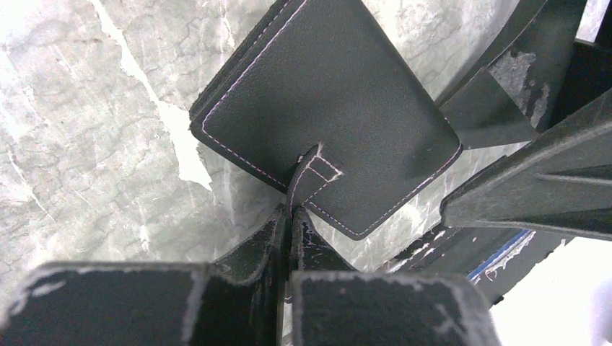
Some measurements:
Say whether point (144, 149) is located less than 0.08 metres from the camera that shot this. -> no
Say whether point (584, 225) is located less than 0.2 metres from the camera that shot this. -> yes
Say whether point (322, 174) is located less than 0.066 metres from the camera that shot this. -> no
Say whether point (434, 32) is located less than 0.31 metres from the camera that shot this. -> yes
Say whether point (409, 121) is located less than 0.06 metres from the camera that shot this. -> no
